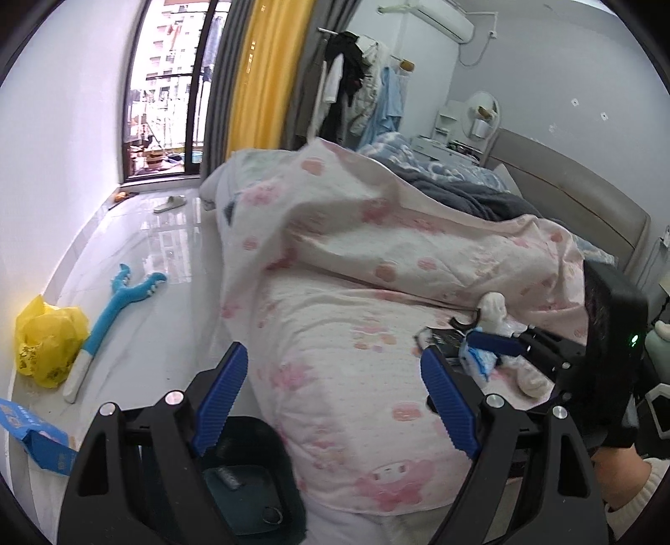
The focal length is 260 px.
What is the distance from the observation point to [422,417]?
205mm

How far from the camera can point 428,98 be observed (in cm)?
200.8

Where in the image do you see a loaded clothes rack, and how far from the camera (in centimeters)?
(356, 75), 140.1 centimeters

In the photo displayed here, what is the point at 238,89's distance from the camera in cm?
130.7

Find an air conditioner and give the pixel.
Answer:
(435, 16)

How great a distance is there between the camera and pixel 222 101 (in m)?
1.31

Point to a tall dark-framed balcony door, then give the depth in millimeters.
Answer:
(167, 92), 1760 millimeters

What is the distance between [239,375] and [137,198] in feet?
6.83

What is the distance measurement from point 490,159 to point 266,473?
2.40 meters

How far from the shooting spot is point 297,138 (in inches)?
67.11

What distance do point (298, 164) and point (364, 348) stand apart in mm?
255

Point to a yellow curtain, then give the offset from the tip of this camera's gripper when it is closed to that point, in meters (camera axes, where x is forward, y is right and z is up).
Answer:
(260, 84), offset (1.213, -0.498, 1.356)

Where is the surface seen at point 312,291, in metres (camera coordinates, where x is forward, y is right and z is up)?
(0.340, -0.027, -0.018)

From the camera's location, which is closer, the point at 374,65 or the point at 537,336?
the point at 537,336

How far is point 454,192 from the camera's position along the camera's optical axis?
18.87 inches

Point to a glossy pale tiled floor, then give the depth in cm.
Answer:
(167,260), 98.5 cm

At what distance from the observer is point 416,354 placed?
0.28 metres

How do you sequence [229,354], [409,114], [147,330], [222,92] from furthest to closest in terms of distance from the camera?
[409,114] > [222,92] > [147,330] > [229,354]

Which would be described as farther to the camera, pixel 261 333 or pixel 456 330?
pixel 261 333

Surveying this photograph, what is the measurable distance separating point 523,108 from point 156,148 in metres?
3.75

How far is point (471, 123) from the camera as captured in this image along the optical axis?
1905 millimetres

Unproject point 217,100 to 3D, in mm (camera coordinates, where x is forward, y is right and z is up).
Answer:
(1291, -769, 1184)

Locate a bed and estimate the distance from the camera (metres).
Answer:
(356, 335), 0.289 metres
